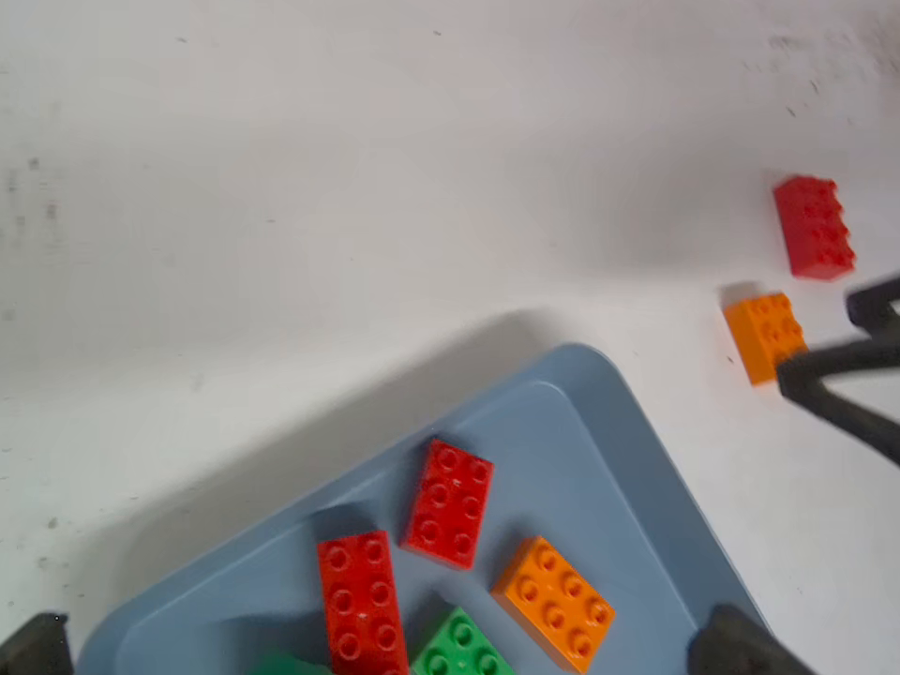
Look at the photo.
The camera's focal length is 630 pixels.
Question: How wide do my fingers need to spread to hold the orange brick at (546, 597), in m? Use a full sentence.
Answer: To fit around the orange brick at (546, 597), the fingers should spread 0.035 m.

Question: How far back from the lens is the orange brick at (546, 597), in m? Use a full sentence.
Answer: Along the camera's viewing axis, the orange brick at (546, 597) is 0.292 m out.

